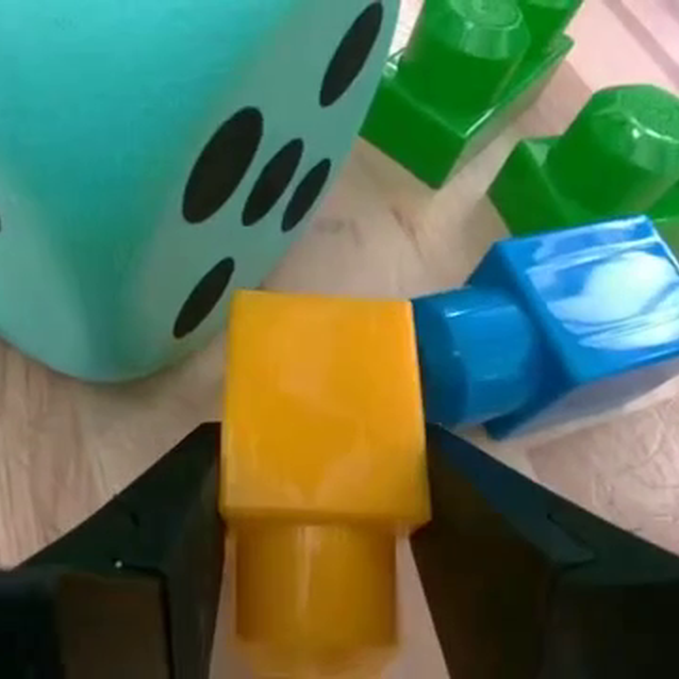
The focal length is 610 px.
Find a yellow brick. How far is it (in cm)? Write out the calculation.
Pixel: (321, 402)
Opposite edges: (323, 521), (335, 299)
Apparent size = √((335 - 323)² + (521 - 299)²) = 222 px
Real size ≈ 3.6 cm
Depth = focal length × real size / apparent size = 610 × 3.6 / 222 = 9.9 cm
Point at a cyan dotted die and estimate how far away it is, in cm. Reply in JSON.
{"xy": [85, 148], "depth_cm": 6.6}
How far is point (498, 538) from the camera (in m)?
0.069
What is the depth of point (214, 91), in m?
0.068
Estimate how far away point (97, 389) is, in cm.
12.3
